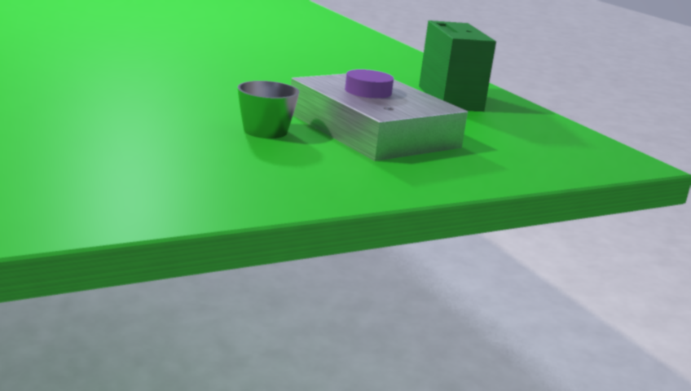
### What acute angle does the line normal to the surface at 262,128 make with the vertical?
roughly 77 degrees

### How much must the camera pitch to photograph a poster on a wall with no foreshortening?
roughly 22 degrees

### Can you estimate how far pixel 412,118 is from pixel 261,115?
roughly 13.0 centimetres

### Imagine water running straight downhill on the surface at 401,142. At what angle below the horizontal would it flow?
roughly 90 degrees

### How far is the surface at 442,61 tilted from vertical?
roughly 0 degrees

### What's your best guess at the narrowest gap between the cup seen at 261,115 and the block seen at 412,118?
roughly 2.3 centimetres

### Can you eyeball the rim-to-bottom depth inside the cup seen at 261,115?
roughly 3.6 centimetres

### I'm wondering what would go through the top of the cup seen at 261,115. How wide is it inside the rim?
roughly 5.0 centimetres

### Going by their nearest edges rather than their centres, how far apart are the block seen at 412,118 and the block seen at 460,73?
roughly 6.4 centimetres

